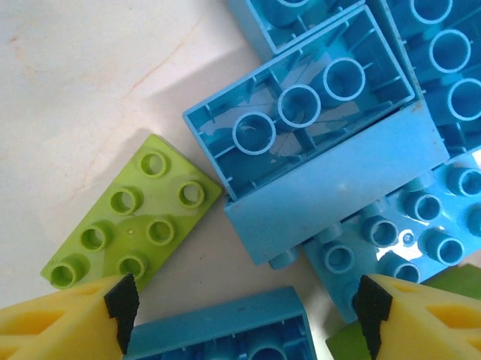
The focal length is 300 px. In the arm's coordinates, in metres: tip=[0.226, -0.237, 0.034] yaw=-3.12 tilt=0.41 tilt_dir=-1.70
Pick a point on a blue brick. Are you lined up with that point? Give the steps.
Blue brick: at (225, 334)
Where the gripper would land: (242, 268)
Offset right in the picture ≈ -0.006 m
Offset up in the picture ≈ -0.014 m
Picture right, in the arm's axes = (cos(yaw), sin(yaw)) = (cos(-3.12), sin(-3.12)) = (-1.000, -0.022)
Picture up, in the arm's axes = (-sin(yaw), cos(yaw)) = (0.022, -1.000)
Move = offset right × picture right + offset up × picture up = -0.006 × (-1.000, -0.022) + (-0.014) × (0.022, -1.000) = (0.006, 0.014) m
Target = tip + move = (0.226, -0.237) + (0.006, 0.014) = (0.232, -0.223) m
Distance to move = √(0.006² + 0.014²) = 0.015 m
Lined up (within 0.02 m)? 0.015 < 0.02, so yes
